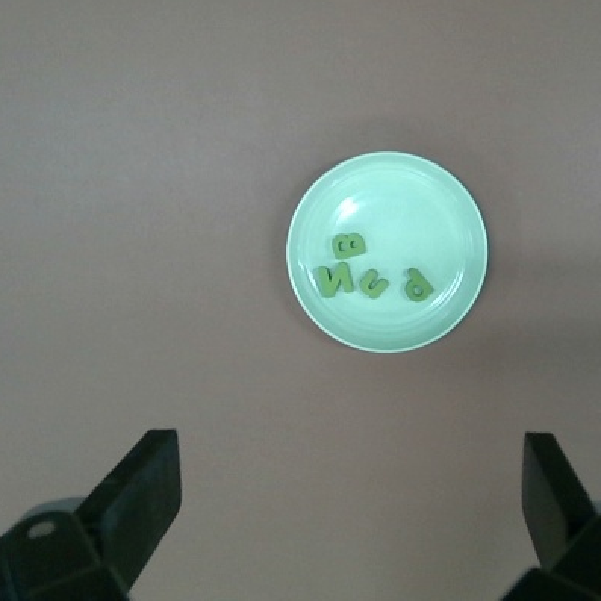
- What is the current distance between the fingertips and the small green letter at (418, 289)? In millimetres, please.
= 443
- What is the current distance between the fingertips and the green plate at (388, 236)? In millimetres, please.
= 446
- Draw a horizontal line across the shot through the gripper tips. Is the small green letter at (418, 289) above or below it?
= above
